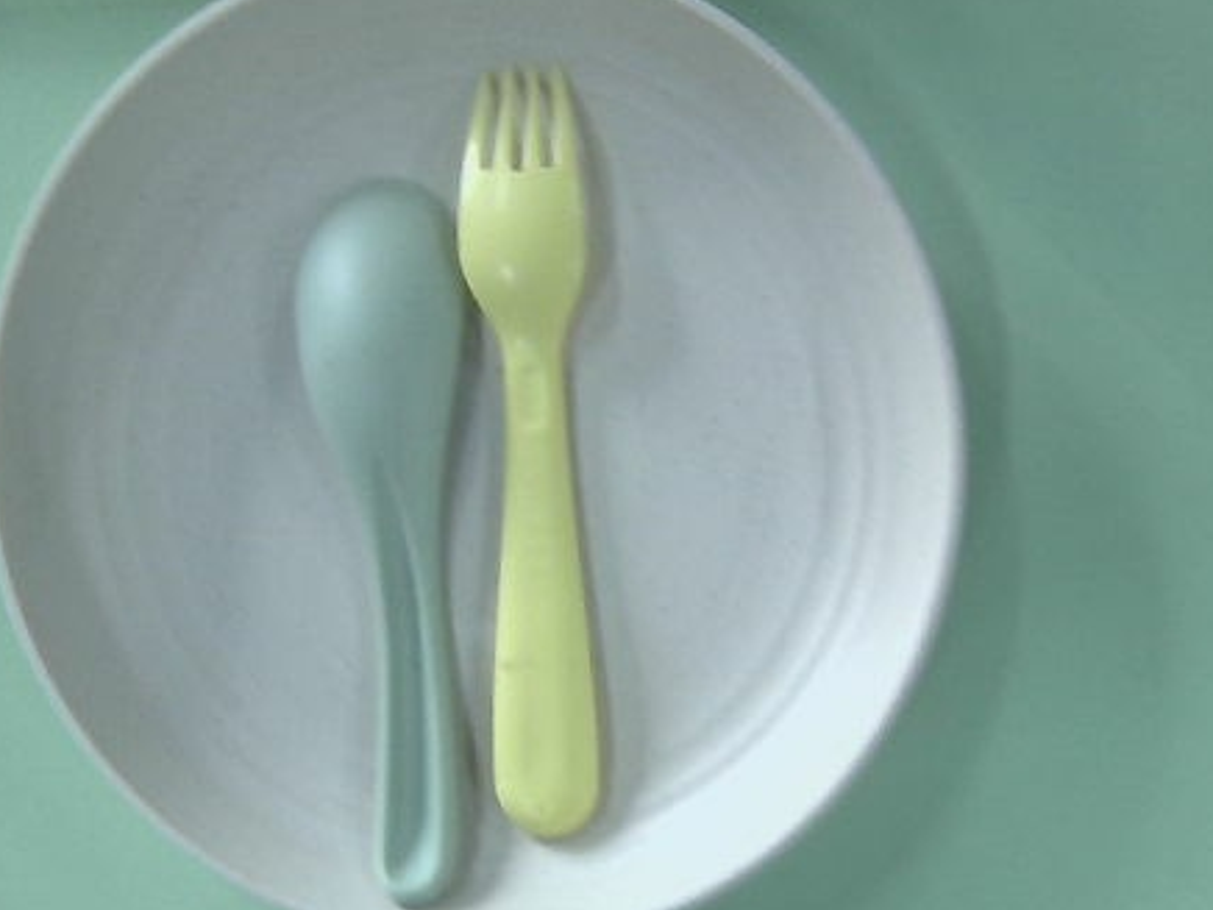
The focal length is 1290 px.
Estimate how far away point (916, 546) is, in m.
0.253
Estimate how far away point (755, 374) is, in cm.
26.6
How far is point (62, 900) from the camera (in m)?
0.290
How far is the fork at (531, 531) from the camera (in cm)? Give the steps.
Real size ≈ 15.6 cm
Opposite edges: (517, 70), (541, 835)
Size in pixels = √((541 - 517)² + (835 - 70)²) = 765 px
Depth = focal length · real size / size in pixels = 1290 · 15.6 / 765 = 26.3 cm
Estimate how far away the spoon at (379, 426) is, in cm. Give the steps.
Real size ≈ 14.3 cm
Opposite edges: (379, 182), (379, 877)
Size in pixels = 877 - 182 = 695 px
Depth = focal length · real size / size in pixels = 1290 · 14.3 / 695 = 26.5 cm
